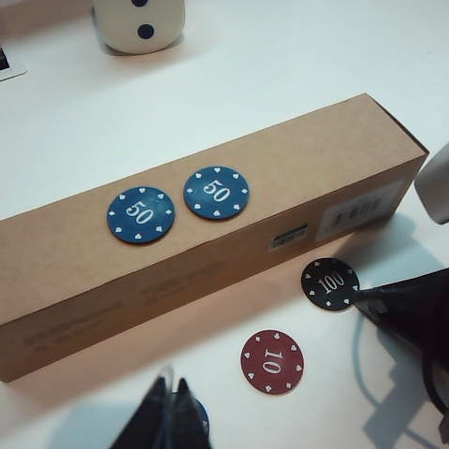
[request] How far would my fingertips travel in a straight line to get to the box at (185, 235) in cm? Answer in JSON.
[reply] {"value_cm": 14.5}
